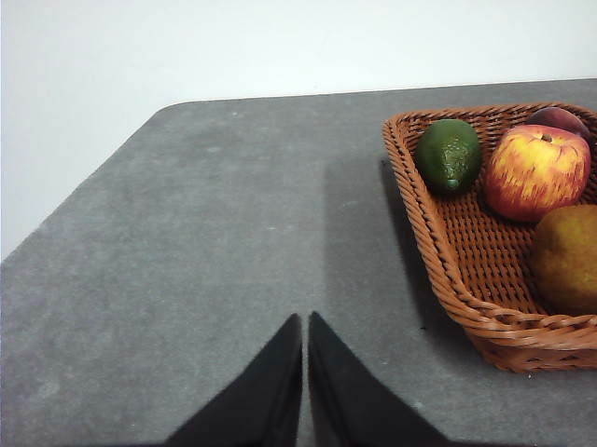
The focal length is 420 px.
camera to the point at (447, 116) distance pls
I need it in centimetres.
41.0 cm
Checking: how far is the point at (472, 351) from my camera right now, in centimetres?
25.1 cm
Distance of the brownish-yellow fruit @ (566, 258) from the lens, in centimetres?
23.7 cm
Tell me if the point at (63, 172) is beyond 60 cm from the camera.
Yes
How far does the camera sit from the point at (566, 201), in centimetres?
30.4 cm
